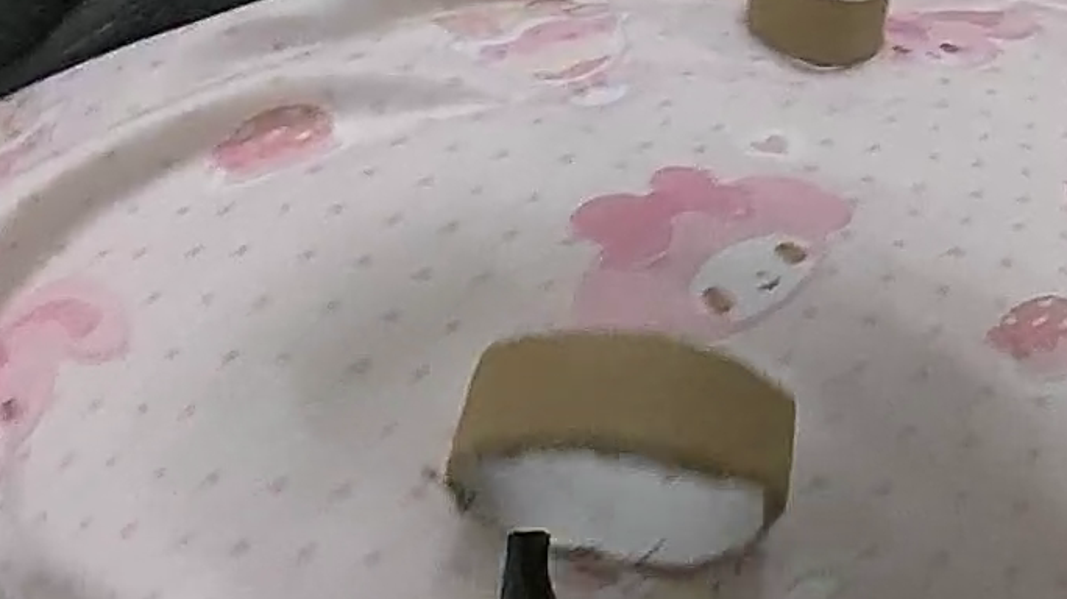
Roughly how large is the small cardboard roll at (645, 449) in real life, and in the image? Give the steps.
Physical size ≈ 4.8 cm
Opposite edges: (464, 406), (788, 483)
Apparent size = √((788 - 464)² + (483 - 406)²) = 333 px
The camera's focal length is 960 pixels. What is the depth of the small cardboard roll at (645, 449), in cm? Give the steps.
Distance from the camera = focal length × physical size / apparent size = 960 × 4.8 / 333 = 13.8 cm
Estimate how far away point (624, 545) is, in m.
0.155
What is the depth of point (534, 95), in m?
0.233
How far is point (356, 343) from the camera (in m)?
0.185
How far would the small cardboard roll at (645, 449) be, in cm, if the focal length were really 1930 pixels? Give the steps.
Distance from the camera = focal length × physical size / apparent size = 1930 × 4.8 / 333 = 27.8 cm
